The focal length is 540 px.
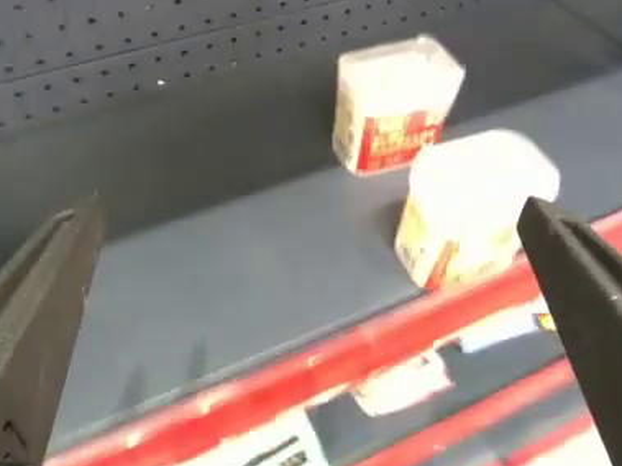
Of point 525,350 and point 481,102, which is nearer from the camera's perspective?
point 481,102

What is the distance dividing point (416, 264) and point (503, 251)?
0.057 meters

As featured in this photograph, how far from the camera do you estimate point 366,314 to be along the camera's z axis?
37.8cm

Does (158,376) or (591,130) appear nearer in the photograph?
(158,376)

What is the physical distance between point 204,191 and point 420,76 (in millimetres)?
195

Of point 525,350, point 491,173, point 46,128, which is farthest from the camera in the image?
point 525,350

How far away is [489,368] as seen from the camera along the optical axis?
78.3 centimetres

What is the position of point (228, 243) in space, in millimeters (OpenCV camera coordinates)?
(-64, 9, 415)

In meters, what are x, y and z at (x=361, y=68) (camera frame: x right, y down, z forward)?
(0.038, -0.125, 0.412)

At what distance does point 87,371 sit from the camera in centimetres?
34.4

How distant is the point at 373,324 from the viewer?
0.374m

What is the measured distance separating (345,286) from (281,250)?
0.057 m

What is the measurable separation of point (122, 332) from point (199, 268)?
0.237ft

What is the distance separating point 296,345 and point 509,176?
0.174 metres

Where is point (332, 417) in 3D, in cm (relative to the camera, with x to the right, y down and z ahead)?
(2.8, 25.2, 73.5)

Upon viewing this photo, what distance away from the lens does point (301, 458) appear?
2.204 feet

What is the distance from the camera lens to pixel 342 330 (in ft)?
1.215

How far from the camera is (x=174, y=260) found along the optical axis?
1.326 feet

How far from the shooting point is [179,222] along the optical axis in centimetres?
42.7

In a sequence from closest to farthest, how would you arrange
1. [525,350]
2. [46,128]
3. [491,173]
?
[491,173] → [46,128] → [525,350]

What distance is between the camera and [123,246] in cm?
41.0

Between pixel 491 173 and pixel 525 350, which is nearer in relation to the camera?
pixel 491 173

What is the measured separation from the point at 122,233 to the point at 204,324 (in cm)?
10.9
